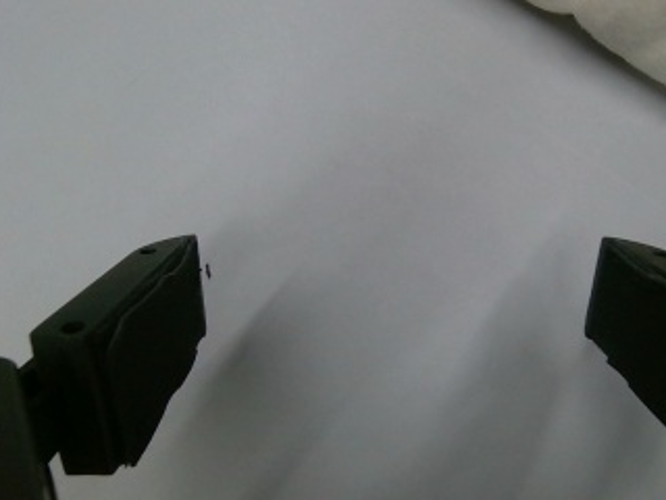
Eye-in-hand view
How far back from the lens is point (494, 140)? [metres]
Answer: 0.130 metres.
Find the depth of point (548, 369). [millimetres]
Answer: 104 millimetres.
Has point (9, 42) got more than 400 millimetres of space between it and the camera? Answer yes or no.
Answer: No.
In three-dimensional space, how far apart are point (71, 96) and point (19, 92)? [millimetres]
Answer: 16 millimetres.
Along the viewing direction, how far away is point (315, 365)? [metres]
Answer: 0.108 metres.
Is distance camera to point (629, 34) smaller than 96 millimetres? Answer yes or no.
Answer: No.
